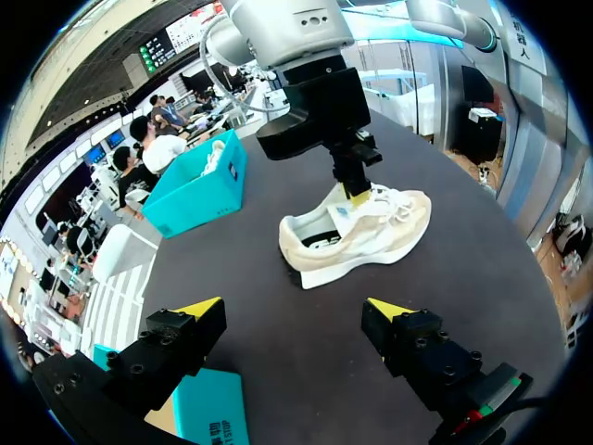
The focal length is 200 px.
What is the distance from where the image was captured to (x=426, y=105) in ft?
4.32

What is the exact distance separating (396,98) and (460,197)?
6.768 ft

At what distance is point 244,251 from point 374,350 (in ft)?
1.07

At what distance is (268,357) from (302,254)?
6.93 inches

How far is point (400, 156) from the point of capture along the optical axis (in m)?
0.49

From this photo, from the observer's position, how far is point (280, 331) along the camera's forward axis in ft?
0.93

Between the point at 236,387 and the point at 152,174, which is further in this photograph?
the point at 152,174

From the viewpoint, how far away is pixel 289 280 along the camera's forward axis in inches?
13.57

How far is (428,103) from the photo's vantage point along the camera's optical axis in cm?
129.3

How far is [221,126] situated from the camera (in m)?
1.81

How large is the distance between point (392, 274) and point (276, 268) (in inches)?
8.35

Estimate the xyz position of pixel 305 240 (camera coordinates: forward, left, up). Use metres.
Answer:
(0.334, -0.018, -0.023)

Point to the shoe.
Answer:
(357, 236)

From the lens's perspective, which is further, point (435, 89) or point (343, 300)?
point (435, 89)

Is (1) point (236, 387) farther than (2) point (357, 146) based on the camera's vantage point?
Yes

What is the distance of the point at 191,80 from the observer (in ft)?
14.67

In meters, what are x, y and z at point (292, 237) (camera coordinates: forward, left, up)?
(0.265, 0.003, -0.014)

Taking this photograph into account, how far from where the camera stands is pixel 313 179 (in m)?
0.53
